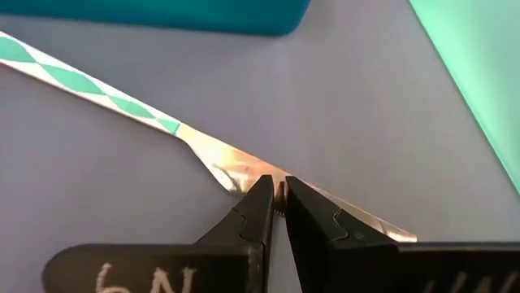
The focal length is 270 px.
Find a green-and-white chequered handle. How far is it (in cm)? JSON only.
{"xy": [24, 58], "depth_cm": 12.3}
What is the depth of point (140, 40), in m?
0.139
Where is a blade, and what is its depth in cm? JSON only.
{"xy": [237, 169], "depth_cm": 11.2}
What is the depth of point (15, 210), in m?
0.097
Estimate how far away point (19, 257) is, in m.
0.091
